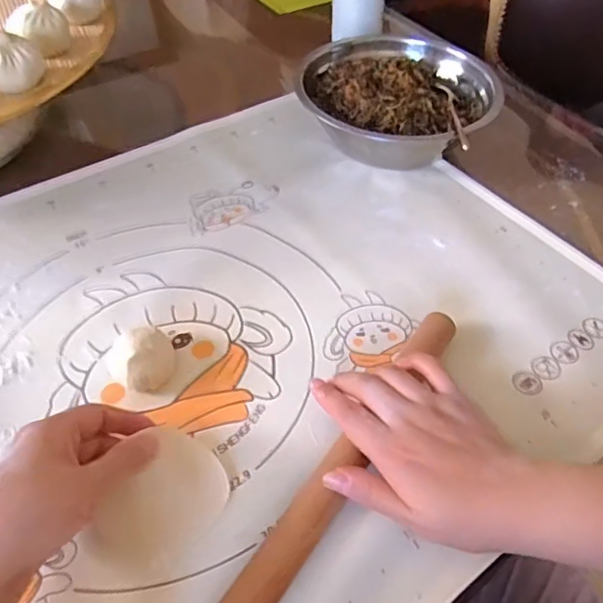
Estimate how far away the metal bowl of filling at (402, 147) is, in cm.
57.7
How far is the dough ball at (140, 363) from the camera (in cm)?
38.7
